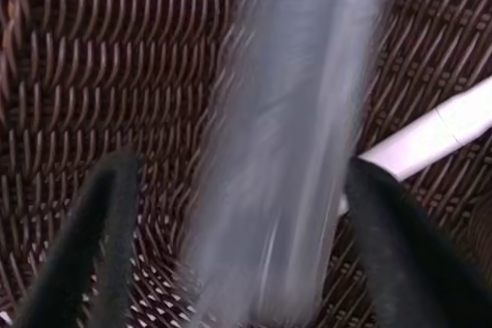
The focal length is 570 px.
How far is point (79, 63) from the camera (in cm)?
21.8
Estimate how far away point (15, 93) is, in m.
0.207
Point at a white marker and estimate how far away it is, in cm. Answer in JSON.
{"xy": [446, 129], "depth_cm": 19.8}
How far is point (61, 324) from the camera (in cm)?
9.2
